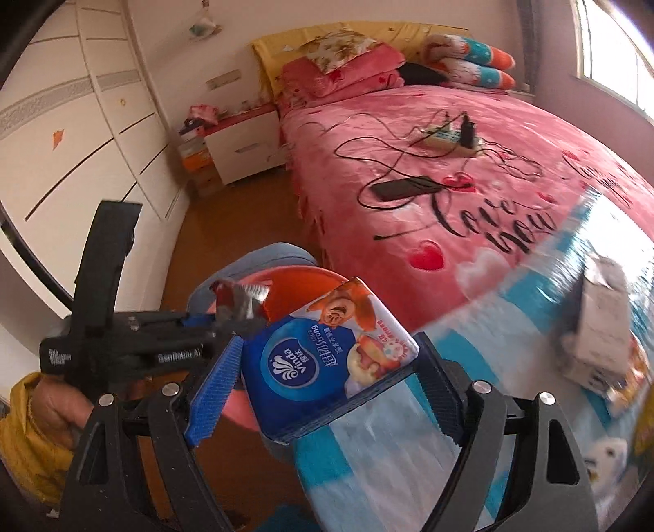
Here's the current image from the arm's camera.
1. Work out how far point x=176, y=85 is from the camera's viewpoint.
Approximately 49.2 inches
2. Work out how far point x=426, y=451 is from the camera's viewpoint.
Approximately 4.5 inches
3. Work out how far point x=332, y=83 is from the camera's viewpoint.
Approximately 43.5 inches
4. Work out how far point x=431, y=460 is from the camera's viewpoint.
Approximately 4.3 inches
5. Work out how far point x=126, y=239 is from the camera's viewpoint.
Approximately 4.3 inches
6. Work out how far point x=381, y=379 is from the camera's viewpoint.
Approximately 3.6 inches
